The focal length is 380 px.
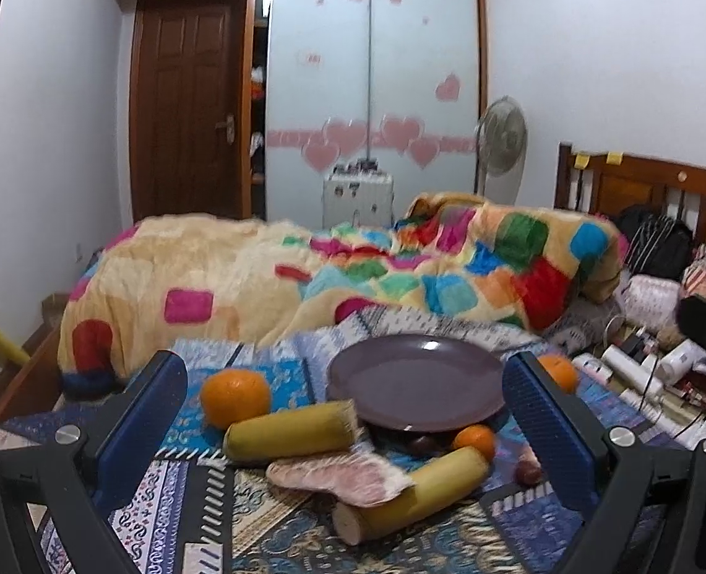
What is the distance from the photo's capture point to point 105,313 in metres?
0.617

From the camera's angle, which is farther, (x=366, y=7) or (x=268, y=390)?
(x=366, y=7)

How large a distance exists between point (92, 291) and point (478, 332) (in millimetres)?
702

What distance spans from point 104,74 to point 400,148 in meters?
2.052

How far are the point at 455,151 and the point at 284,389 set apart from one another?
7.349ft

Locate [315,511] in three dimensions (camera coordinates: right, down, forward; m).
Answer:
(-0.026, 0.165, 0.243)

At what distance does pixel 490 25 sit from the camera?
1.960m

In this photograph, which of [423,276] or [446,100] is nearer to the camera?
[423,276]

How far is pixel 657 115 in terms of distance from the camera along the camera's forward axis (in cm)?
102.6

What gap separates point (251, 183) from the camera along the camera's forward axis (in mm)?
2064

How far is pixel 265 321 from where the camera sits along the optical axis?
0.642m

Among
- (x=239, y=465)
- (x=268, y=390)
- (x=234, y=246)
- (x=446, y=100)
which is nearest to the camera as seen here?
(x=239, y=465)

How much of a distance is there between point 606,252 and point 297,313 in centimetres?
69.4

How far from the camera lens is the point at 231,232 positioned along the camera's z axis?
1.002 metres

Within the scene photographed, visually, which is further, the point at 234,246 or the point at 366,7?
the point at 366,7

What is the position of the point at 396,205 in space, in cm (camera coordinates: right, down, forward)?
(26.6, -49.1, 227.6)

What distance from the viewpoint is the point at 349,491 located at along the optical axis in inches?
8.44

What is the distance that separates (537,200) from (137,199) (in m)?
2.700

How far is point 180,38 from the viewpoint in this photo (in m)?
2.097

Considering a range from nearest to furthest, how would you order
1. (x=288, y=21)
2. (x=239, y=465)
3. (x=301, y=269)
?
(x=239, y=465) → (x=301, y=269) → (x=288, y=21)

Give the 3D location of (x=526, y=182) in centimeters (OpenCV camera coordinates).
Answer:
(100.6, -58.2, 197.8)

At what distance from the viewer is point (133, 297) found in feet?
2.140

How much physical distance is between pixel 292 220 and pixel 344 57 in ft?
3.367
